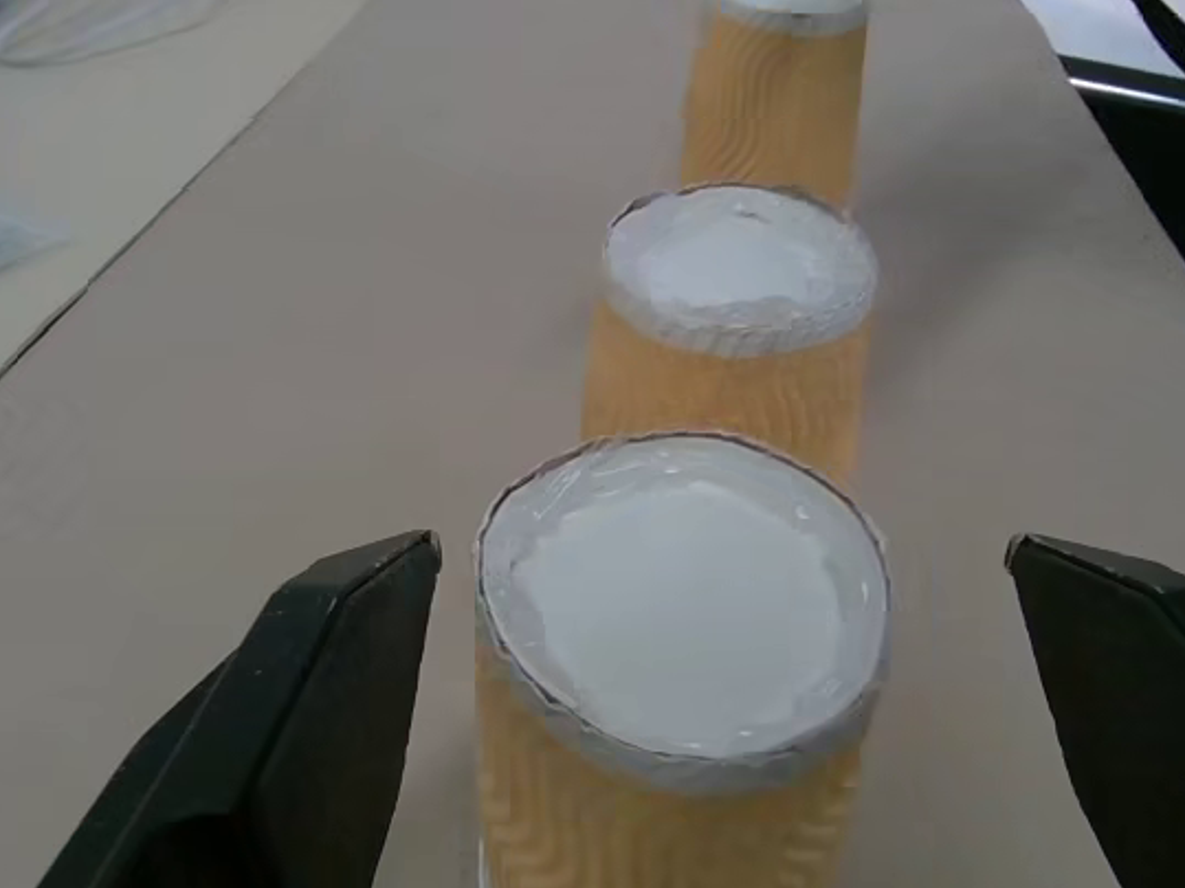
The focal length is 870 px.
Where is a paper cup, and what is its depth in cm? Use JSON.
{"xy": [779, 60], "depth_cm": 25.4}
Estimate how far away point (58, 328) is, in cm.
26.9
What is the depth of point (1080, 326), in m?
0.292
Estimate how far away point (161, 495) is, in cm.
22.2
